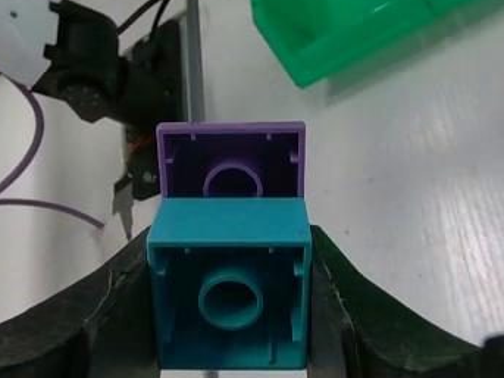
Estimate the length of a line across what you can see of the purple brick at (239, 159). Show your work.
Actual size ~ 3.1 cm
Opposite edges: (160, 159), (303, 159)
Size in pixels = 303 - 160 = 143 px
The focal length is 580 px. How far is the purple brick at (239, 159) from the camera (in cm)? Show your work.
Distance = focal length * actual size / size in pixels = 580 * 3.1 / 143 = 12.6 cm
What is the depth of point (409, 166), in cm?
41.6
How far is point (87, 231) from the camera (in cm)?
66.0
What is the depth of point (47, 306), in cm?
9.0
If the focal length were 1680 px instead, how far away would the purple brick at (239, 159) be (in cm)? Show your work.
Distance = focal length * actual size / size in pixels = 1680 * 3.1 / 143 = 36.4 cm
